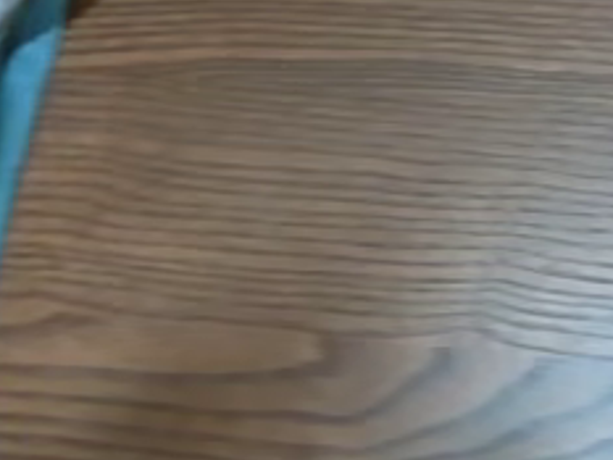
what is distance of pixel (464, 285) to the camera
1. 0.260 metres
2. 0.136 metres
1.
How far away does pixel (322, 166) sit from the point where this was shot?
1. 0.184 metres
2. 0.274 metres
2.
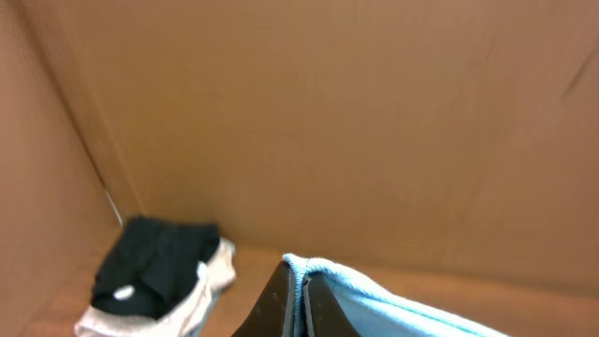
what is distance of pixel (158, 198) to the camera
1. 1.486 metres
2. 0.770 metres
2.
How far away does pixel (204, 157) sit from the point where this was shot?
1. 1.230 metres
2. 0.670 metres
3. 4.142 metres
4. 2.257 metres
2.
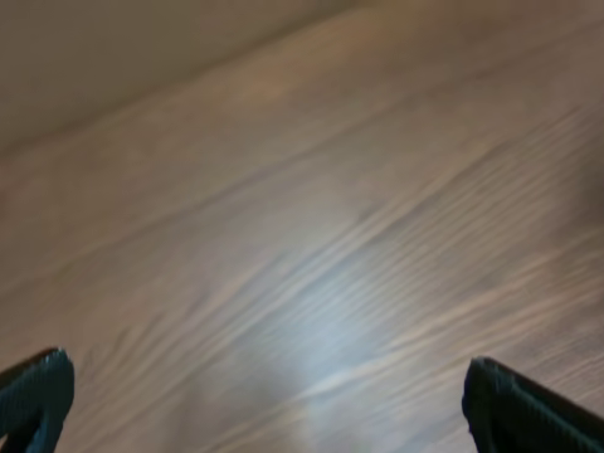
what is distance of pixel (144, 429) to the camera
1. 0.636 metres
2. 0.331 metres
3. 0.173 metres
2.
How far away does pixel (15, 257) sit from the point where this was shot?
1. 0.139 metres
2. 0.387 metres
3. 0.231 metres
2.
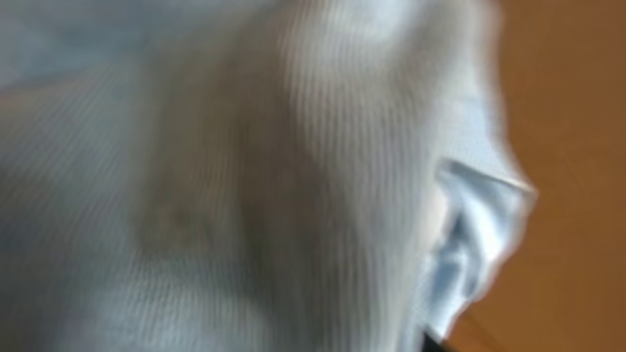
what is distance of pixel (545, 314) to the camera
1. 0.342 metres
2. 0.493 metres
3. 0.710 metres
1.
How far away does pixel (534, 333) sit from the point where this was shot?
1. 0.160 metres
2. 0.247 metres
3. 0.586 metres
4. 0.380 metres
4.
